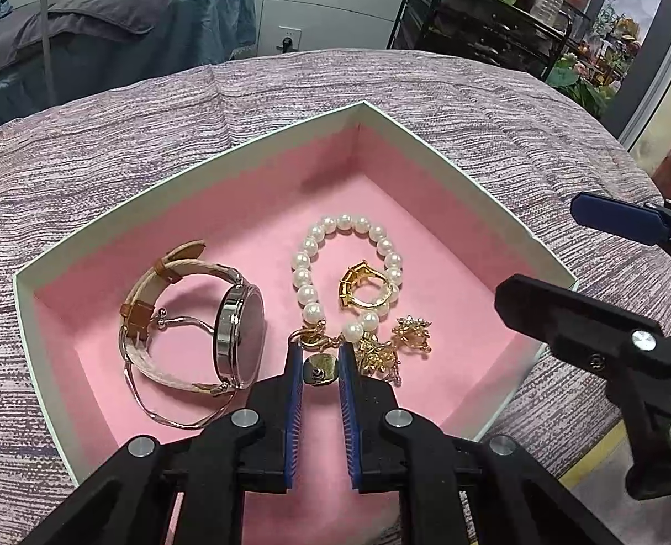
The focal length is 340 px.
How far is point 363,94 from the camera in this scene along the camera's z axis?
0.266m

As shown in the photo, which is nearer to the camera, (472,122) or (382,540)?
(382,540)

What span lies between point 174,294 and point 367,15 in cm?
125.1

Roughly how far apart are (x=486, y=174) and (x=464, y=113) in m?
0.080

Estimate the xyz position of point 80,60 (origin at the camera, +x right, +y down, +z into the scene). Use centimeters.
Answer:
(-50.0, -42.2, 43.0)

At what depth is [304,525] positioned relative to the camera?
10.7 centimetres

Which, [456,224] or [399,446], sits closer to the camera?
[399,446]

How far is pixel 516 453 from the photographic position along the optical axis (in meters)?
0.062

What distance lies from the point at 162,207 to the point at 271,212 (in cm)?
6.3

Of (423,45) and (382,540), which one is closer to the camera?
(382,540)

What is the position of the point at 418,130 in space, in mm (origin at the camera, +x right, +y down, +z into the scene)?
(67, -112, 248)

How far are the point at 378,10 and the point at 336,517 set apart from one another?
4.366 ft

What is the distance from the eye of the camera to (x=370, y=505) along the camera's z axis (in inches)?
4.52

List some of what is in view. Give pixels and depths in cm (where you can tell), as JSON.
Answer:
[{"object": "watch", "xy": [237, 334], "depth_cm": 11.0}, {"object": "pearl bracelet", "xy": [347, 262]}, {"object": "small gold earring", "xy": [321, 371], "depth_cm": 12.2}, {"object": "pale green box", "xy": [452, 190], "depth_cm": 16.1}, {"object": "gold ring", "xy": [364, 287]}]

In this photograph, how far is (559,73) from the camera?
1537 mm

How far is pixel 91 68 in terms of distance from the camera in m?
0.458

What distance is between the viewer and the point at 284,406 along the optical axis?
3.41 inches

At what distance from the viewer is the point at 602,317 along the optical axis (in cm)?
6.8
